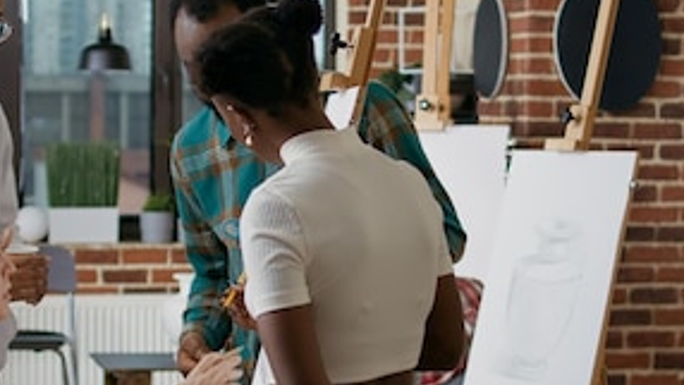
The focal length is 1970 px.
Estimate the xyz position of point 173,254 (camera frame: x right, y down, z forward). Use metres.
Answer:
(-0.71, 0.26, 8.33)

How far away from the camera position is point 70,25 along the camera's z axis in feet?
28.0

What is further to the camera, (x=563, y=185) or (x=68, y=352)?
(x=68, y=352)

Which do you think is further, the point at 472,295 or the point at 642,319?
the point at 642,319

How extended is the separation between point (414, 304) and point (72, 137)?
6.19 metres

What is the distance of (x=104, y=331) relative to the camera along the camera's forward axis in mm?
8083

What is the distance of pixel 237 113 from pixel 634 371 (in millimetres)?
5115

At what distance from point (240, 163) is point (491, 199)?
276cm

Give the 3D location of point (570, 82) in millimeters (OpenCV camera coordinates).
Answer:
(837, -404, 7349)

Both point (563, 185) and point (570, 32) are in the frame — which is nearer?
point (563, 185)

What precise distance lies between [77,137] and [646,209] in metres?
2.56

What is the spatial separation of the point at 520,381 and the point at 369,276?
7.70 feet

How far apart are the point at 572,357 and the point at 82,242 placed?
3.97 meters

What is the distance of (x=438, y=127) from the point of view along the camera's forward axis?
6.45 m

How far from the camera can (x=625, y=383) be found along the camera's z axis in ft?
24.6

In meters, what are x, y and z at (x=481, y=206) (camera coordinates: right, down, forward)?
(0.44, 0.05, 6.33)

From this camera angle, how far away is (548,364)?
4.70 metres

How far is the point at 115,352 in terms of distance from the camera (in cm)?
797

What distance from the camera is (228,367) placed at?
2699mm

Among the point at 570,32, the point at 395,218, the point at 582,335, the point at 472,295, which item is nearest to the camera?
the point at 395,218

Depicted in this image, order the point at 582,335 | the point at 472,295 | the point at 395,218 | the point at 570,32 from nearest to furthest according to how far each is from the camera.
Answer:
the point at 395,218 → the point at 582,335 → the point at 472,295 → the point at 570,32

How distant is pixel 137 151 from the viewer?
28.2 ft

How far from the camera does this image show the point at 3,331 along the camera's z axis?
3610mm
